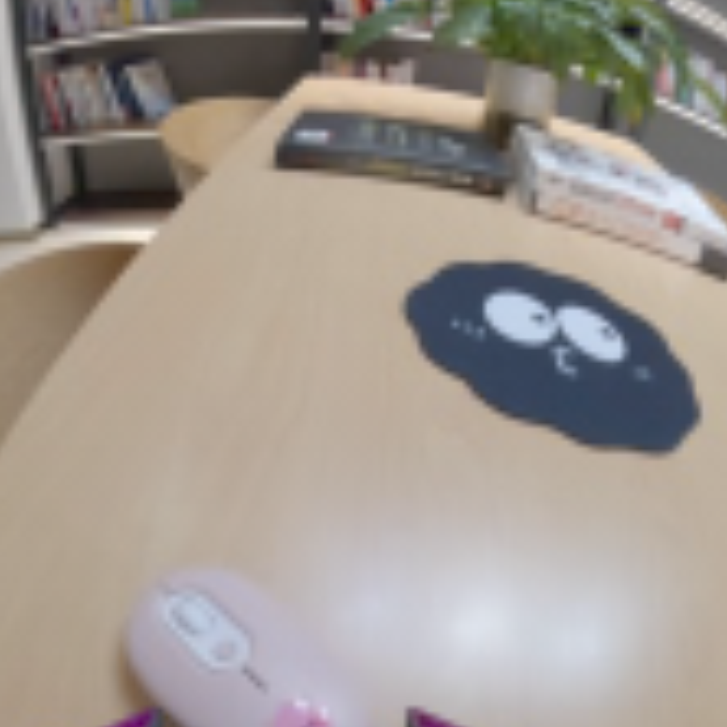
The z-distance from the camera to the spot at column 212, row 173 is 22.9 inches.
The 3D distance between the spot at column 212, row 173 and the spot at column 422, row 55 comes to 68.4 inches.
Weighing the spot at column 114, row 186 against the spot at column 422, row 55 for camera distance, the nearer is the spot at column 422, row 55.
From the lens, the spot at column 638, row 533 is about 10.6 inches away.
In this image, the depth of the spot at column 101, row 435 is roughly 10.9 inches.
